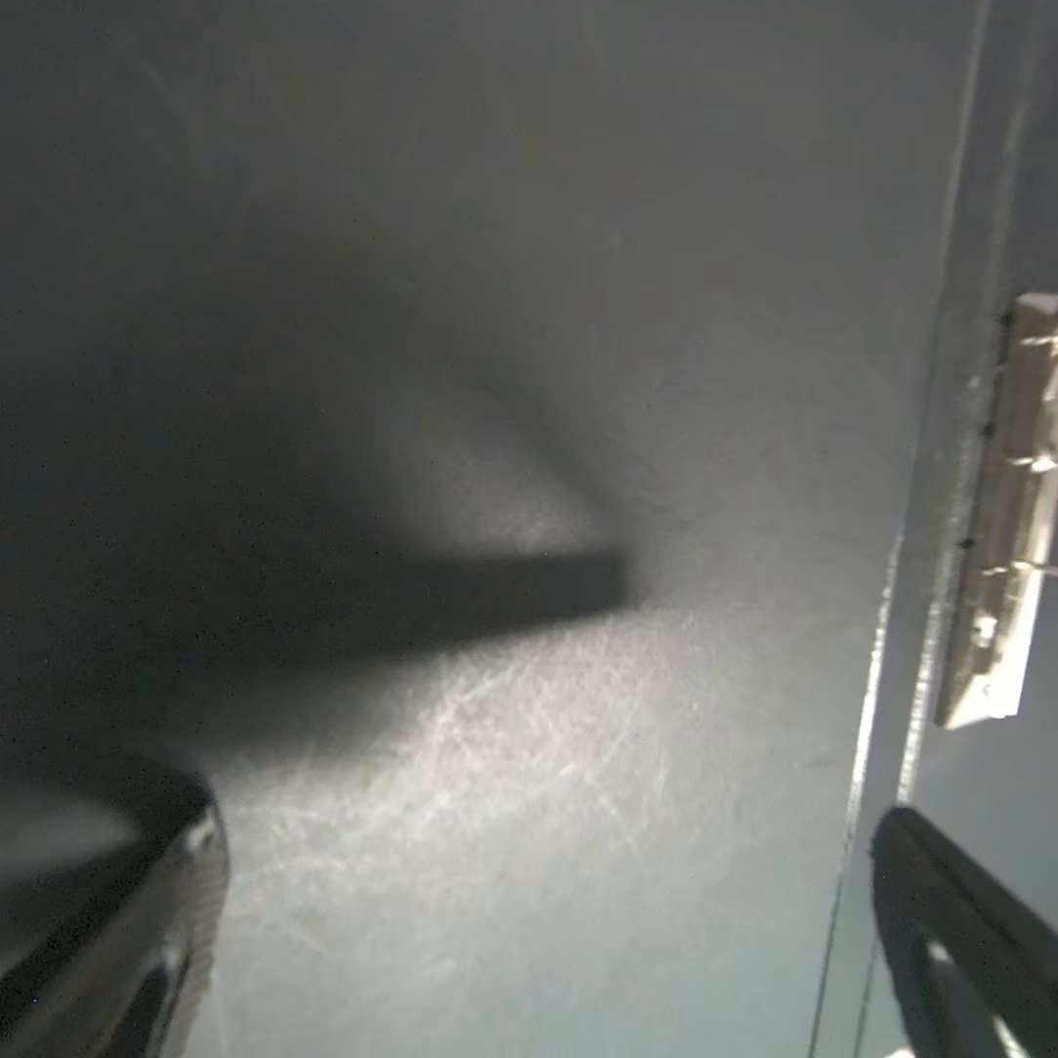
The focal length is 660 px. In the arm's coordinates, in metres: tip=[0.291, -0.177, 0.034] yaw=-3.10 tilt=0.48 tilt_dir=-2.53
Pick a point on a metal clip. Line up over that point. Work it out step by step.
Metal clip: at (1051, 347)
Going straight down, the gripper lands at: (493, 765)
Gap right in the image ≈ 0.123 m
Gap up in the image ≈ 0.064 m
Image right, in the arm's axes = (cos(yaw), sin(yaw)) = (cos(-3.10), sin(-3.10)) = (-0.999, -0.042)
Image up, in the arm's axes = (-sin(yaw), cos(yaw)) = (0.042, -0.999)
Move = gap right × image right + gap up × image up = 0.123 × (-0.999, -0.042) + 0.064 × (0.042, -0.999) = (-0.120, -0.069) m
Goal = tip + move = (0.291, -0.177) + (-0.120, -0.069) = (0.171, -0.246) m
Length of the move = √((-0.120)² + (-0.069)²) = 0.138 m
Lined up already (within 0.02 m)? 0.138 ≥ 0.02, so no
